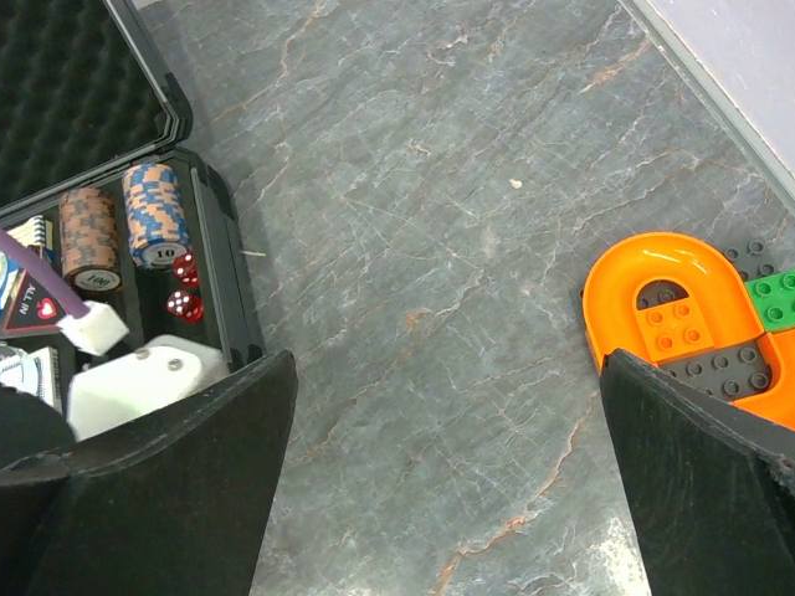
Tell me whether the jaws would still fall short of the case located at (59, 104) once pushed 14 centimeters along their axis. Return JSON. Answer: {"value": true}
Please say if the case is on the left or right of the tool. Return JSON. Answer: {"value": "left"}
